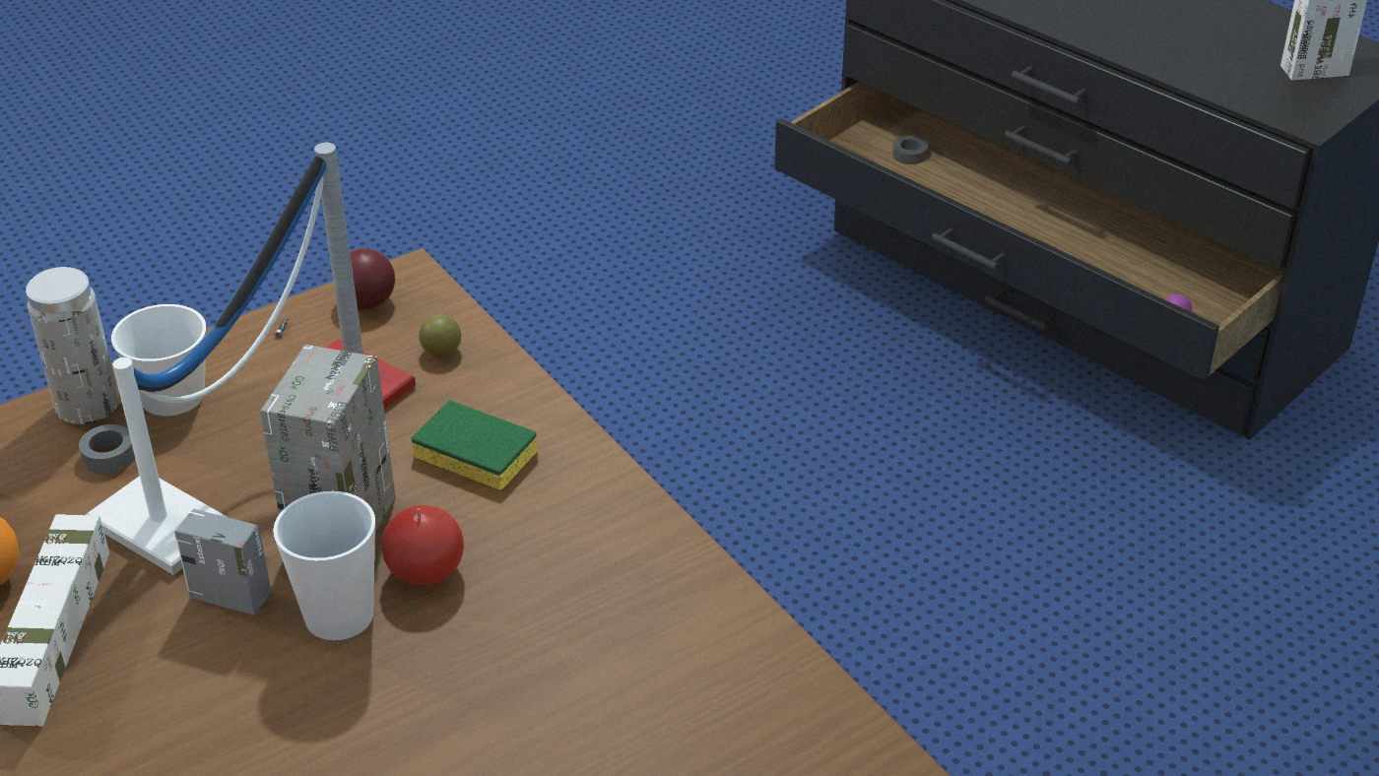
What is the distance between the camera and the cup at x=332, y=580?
1.64 m
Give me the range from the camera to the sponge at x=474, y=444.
1.86 m
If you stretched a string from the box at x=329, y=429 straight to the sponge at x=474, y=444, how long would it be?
0.22 m
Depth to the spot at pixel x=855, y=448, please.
2.90 m
